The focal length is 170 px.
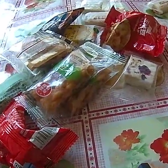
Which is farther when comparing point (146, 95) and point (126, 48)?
point (126, 48)

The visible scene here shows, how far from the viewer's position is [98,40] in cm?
22.4

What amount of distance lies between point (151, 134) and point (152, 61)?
0.281 feet

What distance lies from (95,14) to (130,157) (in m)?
0.212

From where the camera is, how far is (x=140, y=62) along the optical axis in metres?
0.182

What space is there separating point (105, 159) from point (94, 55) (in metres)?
0.107

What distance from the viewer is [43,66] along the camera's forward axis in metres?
0.173

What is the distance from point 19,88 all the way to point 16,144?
0.236 ft

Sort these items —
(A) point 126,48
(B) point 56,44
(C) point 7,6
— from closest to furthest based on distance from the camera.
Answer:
(B) point 56,44 < (A) point 126,48 < (C) point 7,6

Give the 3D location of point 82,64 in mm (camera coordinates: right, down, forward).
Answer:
(-1, -19, 167)

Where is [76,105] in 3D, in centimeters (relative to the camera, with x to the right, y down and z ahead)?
(-0.7, 2.2, 16.6)

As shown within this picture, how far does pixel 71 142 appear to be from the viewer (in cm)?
13.6

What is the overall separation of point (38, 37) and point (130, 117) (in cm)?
13.9

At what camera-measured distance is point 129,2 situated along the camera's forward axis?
31.3cm

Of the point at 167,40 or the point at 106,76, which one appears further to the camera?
the point at 167,40

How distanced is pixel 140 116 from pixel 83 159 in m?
0.071

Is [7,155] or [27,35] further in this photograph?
[27,35]

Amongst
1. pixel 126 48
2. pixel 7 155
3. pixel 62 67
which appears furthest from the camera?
pixel 126 48

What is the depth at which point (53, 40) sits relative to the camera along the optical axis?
0.633 feet

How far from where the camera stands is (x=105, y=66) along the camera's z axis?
176mm

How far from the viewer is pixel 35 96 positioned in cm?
15.3

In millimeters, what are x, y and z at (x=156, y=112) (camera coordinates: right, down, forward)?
(75, 27, 162)

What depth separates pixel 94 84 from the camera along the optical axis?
0.568ft
